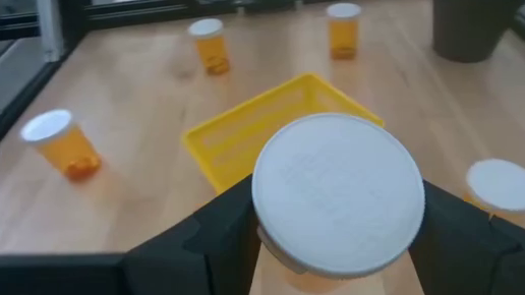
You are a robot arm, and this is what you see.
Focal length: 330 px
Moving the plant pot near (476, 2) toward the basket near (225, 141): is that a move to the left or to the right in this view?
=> left
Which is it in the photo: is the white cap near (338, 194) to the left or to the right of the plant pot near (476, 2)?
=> left
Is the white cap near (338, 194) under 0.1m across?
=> Yes
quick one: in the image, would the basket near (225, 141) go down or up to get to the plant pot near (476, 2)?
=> up
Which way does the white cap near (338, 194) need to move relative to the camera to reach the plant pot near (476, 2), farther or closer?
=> farther
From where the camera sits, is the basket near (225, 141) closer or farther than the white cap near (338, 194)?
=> farther
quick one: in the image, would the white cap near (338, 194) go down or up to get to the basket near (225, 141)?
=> up
